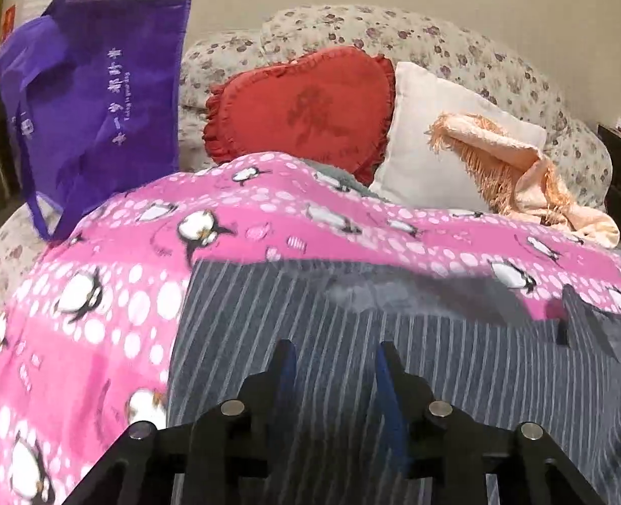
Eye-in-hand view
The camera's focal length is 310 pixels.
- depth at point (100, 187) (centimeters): 34.6
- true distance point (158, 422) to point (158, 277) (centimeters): 9.2
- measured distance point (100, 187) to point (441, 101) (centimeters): 61.8
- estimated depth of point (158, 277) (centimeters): 18.7
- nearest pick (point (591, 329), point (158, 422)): point (158, 422)
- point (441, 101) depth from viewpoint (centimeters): 53.9
